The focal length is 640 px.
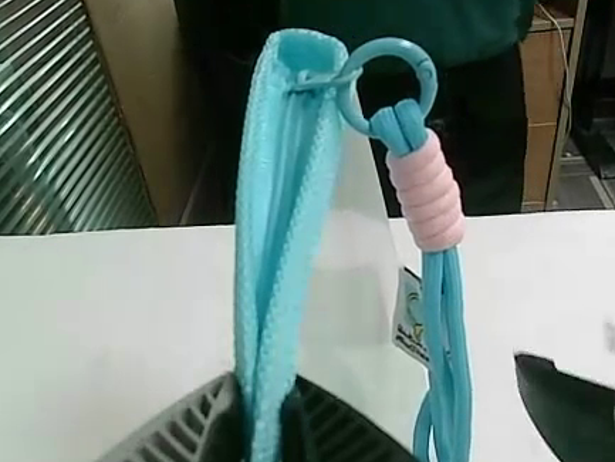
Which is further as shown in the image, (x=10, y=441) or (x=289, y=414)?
(x=10, y=441)

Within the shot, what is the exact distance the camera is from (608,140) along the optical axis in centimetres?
208.8

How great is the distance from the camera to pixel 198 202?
5.097 feet

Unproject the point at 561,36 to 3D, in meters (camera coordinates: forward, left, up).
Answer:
(1.205, -0.462, 0.353)

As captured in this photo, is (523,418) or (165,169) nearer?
(523,418)

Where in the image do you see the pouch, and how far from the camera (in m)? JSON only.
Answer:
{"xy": [277, 198], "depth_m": 0.149}

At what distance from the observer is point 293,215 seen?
0.476ft

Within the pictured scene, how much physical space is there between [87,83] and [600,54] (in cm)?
157.9

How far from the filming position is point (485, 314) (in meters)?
0.459

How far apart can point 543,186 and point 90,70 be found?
0.932 m

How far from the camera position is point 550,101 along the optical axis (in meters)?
1.275

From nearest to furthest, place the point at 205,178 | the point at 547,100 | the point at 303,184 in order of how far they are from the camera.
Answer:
the point at 303,184, the point at 547,100, the point at 205,178

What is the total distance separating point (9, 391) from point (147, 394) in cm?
10.3

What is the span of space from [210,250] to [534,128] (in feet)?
3.125

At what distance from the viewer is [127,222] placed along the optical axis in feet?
3.975

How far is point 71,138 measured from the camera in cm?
104.7

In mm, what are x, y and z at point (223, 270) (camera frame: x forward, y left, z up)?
(530, 70, -33)

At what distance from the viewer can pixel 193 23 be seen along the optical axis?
1.656m
